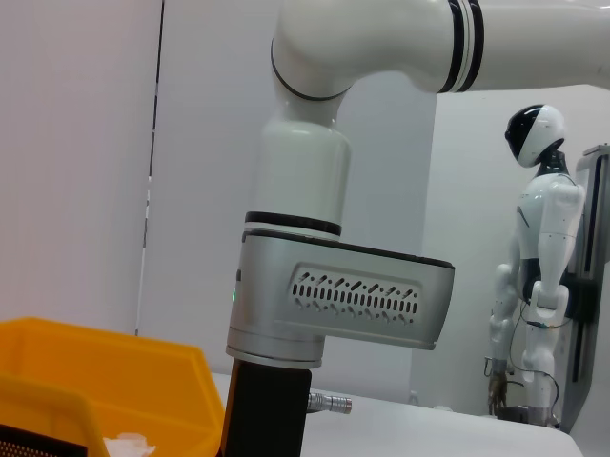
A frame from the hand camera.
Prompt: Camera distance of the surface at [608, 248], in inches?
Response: 72.3 in

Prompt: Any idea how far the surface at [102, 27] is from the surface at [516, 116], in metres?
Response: 1.664 m

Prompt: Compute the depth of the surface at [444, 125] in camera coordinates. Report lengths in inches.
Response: 98.4 in

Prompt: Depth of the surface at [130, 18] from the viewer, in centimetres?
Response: 76.8 cm

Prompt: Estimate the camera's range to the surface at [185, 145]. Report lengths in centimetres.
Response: 84.5 cm

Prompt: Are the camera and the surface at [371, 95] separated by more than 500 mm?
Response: yes

